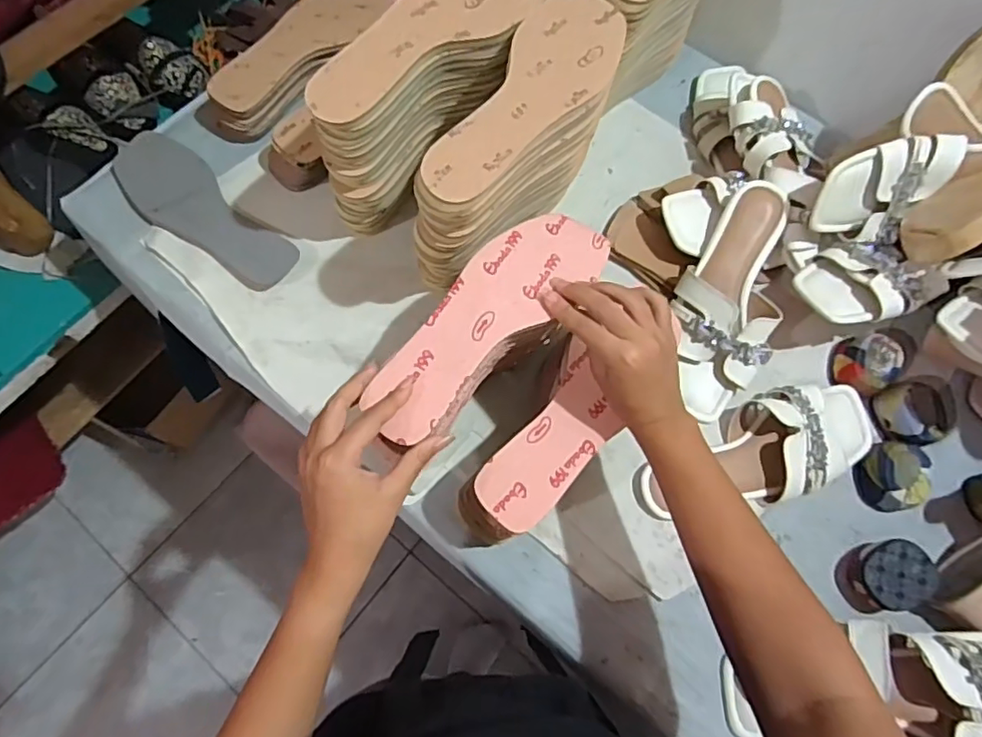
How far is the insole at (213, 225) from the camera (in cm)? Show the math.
Edges: (125, 144), (275, 285)
True size ~ 22.2 cm
Size in pixels = sqrt((275 - 125)**2 + (285 - 144)**2) = 206 px
Focal length ~ 580 px
Depth = focal length * true size / size in pixels = 580 * 22.2 / 206 = 62.5 cm
